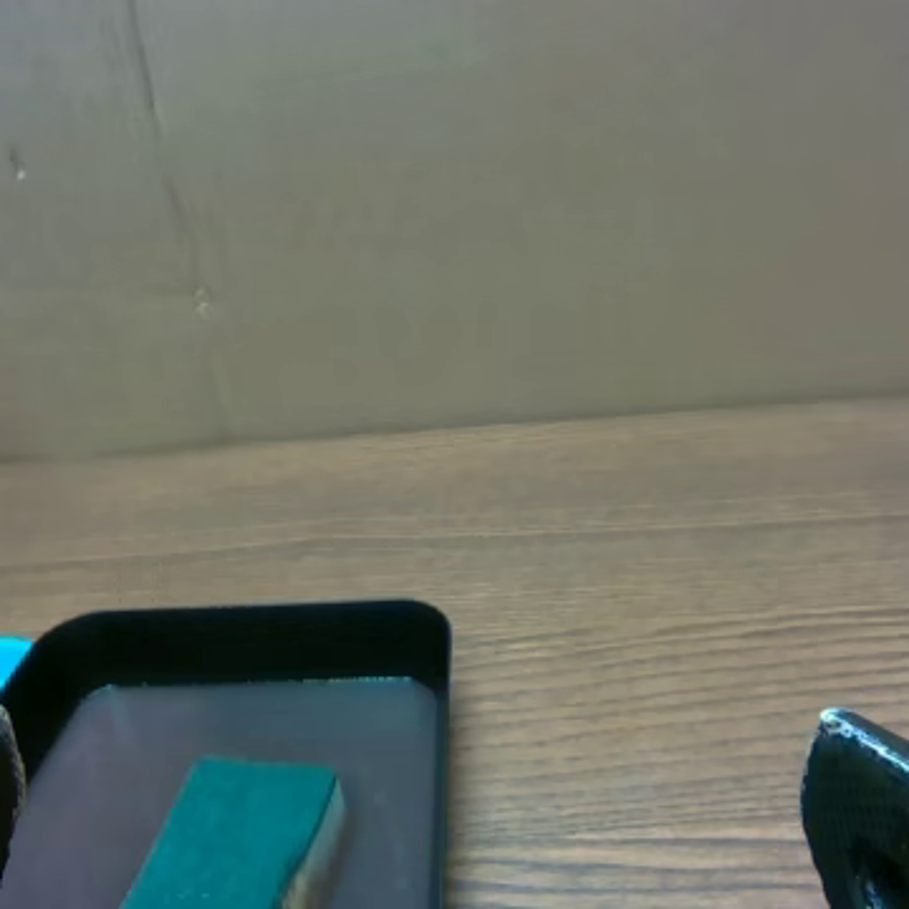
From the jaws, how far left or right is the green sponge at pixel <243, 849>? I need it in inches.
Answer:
2.1 in left
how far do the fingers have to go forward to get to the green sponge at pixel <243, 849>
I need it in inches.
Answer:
About 4.6 in
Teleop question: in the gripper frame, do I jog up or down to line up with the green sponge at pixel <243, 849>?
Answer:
Down
